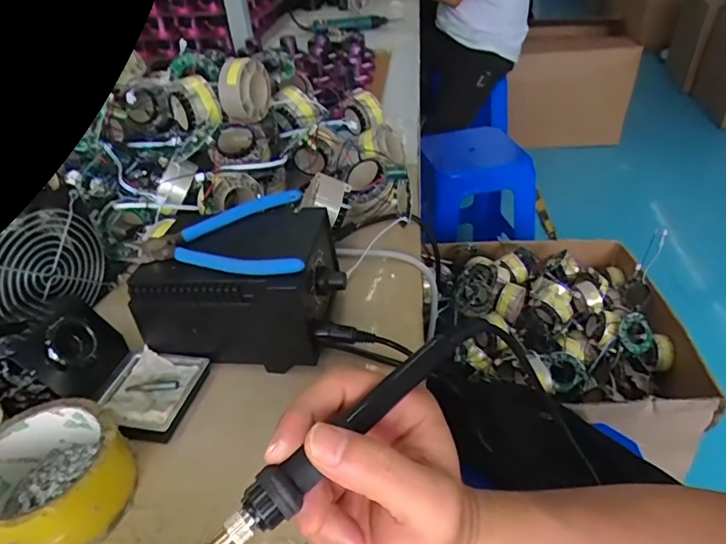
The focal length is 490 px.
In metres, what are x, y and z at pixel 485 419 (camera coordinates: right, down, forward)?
(0.140, 0.169, 0.566)

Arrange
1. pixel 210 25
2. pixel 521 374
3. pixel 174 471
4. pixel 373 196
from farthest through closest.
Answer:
pixel 210 25 → pixel 521 374 → pixel 373 196 → pixel 174 471

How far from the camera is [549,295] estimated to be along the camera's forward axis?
86.6 centimetres

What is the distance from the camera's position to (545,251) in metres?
1.055

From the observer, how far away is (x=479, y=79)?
1.843 m

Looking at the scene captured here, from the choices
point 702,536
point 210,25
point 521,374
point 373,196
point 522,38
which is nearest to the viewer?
point 702,536

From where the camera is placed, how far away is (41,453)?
34.2cm

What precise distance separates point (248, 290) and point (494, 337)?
0.612 metres

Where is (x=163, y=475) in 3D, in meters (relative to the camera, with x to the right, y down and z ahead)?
(-0.135, 0.137, 0.334)

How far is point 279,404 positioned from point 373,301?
13.5 centimetres

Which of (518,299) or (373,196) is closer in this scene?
(373,196)

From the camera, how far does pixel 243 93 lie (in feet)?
1.788

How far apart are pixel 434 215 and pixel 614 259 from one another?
606mm

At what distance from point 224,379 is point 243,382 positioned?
16mm

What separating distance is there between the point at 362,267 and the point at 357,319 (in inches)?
2.58

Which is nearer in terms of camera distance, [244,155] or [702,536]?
[702,536]

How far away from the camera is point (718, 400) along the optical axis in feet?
2.354

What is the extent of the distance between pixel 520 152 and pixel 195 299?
3.862 ft

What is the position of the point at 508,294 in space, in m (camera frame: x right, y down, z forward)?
(0.261, 0.040, 0.884)

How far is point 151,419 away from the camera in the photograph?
349 mm

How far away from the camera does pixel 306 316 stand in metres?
0.376

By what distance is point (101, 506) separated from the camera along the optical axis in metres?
0.294

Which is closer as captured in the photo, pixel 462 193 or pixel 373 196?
pixel 373 196
